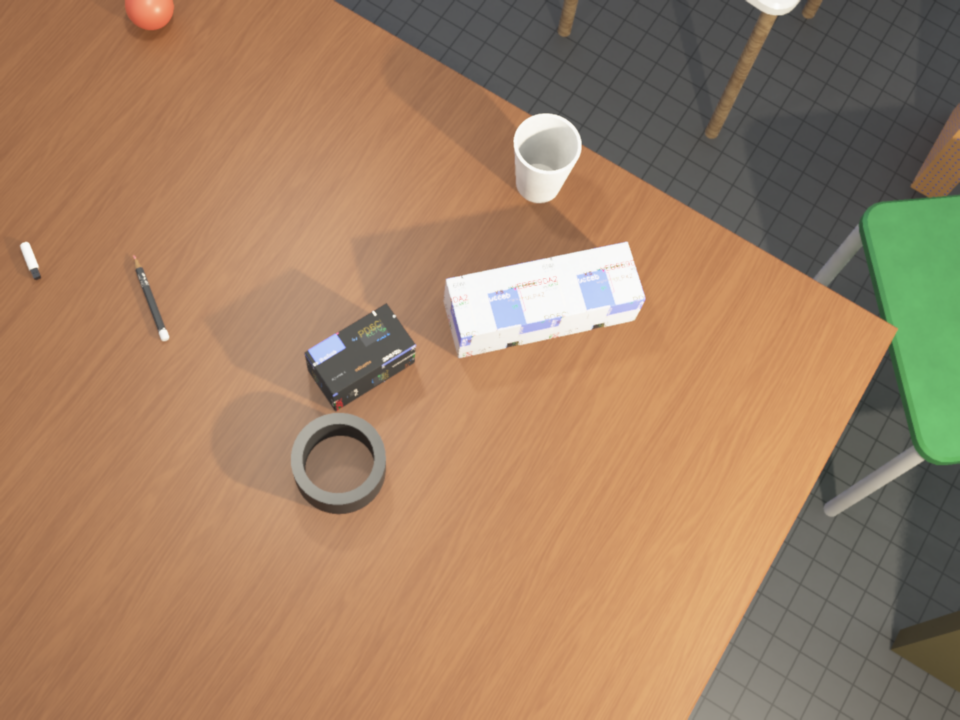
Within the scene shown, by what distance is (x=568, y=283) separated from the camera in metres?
1.38

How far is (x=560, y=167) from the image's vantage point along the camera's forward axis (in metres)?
1.48

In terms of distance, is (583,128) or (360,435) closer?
(360,435)

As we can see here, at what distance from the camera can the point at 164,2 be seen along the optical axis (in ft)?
4.88

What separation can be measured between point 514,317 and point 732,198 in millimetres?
1284

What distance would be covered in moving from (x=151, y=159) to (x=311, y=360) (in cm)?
34.3

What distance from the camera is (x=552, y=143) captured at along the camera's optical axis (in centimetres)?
145.8

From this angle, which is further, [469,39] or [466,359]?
[469,39]

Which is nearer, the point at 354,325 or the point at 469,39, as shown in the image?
the point at 354,325

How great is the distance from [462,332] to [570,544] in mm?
259

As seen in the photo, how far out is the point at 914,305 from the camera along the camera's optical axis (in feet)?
6.44

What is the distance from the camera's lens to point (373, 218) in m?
1.46

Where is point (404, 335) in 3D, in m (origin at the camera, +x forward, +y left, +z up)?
(1.352, 0.082, 0.027)

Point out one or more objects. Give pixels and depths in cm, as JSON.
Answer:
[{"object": "box", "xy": [360, 357], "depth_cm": 134.0}]

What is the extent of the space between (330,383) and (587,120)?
1.39m

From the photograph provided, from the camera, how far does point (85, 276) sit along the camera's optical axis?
55.70 inches

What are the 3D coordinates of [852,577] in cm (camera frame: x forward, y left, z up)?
(228.0, -68.4, -39.9)

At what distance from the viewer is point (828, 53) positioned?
2654mm
